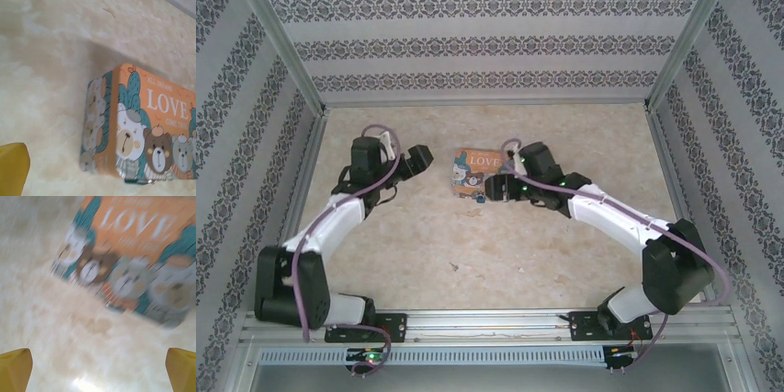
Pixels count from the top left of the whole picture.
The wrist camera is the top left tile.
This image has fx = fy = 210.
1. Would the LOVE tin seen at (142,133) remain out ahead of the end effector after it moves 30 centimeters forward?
no
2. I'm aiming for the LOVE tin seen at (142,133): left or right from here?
right
